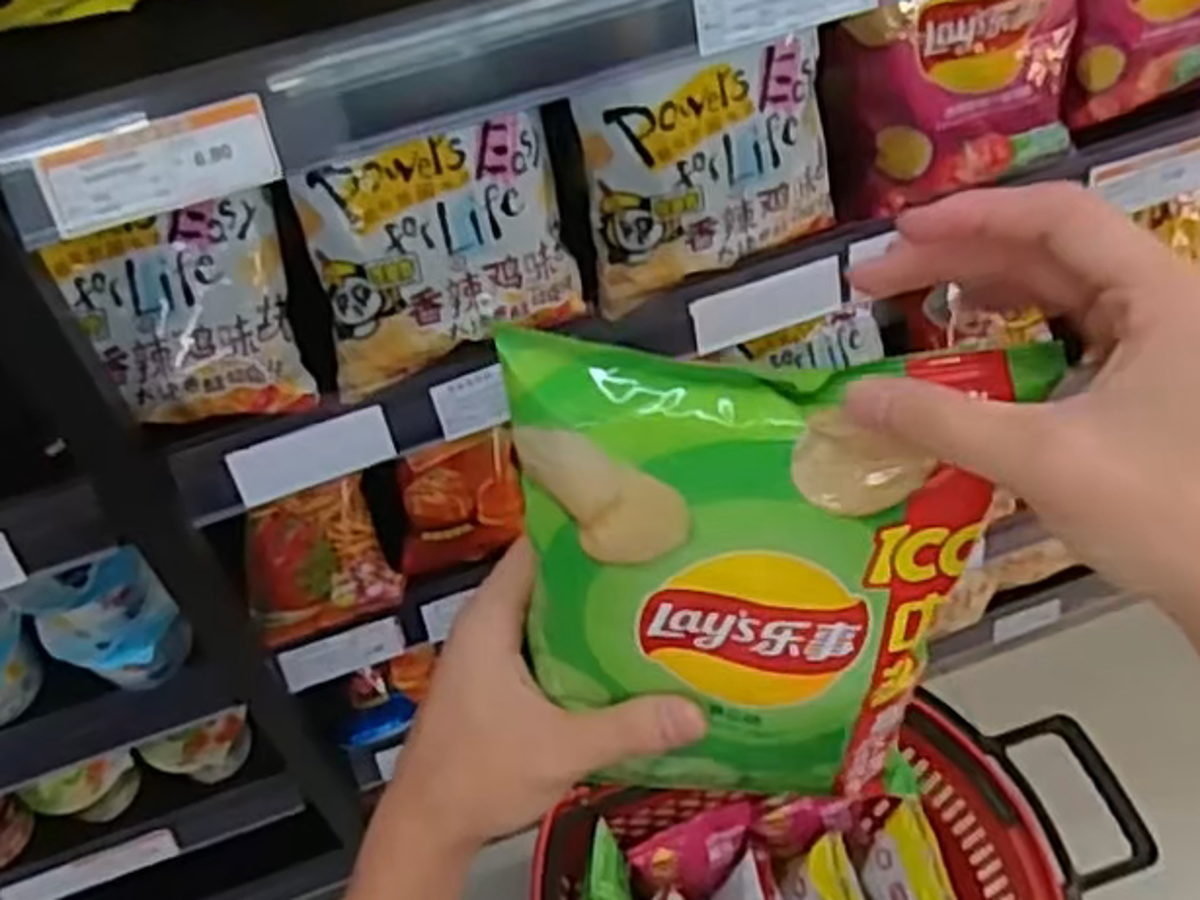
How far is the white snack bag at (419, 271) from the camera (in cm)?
64.8
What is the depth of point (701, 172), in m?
0.632
